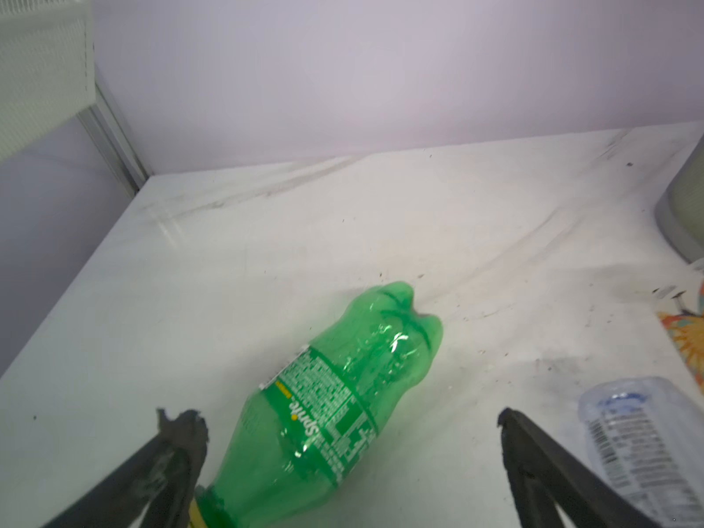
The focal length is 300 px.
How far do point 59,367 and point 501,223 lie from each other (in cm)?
39.5

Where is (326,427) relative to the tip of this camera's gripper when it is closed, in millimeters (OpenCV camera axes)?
(-13, 22, 43)

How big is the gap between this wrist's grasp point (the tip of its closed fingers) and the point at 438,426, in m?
0.108

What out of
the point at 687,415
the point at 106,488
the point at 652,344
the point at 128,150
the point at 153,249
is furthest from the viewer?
the point at 128,150

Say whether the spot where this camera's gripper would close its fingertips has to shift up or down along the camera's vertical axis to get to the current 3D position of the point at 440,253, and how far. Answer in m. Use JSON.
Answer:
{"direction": "up", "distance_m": 0.059}

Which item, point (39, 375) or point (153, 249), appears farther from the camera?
point (153, 249)

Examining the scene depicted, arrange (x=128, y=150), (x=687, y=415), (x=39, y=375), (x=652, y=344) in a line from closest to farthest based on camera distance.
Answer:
(x=687, y=415) < (x=652, y=344) < (x=39, y=375) < (x=128, y=150)

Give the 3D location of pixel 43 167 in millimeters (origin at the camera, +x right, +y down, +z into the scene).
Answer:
(-306, -90, 298)

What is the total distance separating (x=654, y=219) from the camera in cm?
28.4

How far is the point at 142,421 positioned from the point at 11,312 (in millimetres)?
165

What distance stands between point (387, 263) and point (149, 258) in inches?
9.48

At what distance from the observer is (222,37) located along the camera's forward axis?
1.102 ft

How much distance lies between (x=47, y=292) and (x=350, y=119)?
380 mm

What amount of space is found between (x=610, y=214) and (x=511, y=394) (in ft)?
0.748

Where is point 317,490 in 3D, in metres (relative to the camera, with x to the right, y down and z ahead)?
(-0.016, 0.098, 0.139)

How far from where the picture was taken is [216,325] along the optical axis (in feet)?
0.796

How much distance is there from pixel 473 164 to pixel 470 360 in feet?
0.854

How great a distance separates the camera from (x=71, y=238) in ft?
1.019

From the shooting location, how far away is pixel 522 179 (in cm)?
34.6

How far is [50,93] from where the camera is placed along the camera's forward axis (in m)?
0.180

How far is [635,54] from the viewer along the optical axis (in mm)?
380

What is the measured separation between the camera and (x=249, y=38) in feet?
1.111

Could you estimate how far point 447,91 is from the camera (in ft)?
1.309

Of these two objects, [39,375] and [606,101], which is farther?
[606,101]

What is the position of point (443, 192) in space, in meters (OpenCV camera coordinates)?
(0.107, -0.078, 0.341)

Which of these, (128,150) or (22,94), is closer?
(22,94)

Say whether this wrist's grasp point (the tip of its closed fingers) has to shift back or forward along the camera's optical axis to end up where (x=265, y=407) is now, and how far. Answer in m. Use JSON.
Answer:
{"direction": "forward", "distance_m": 0.049}
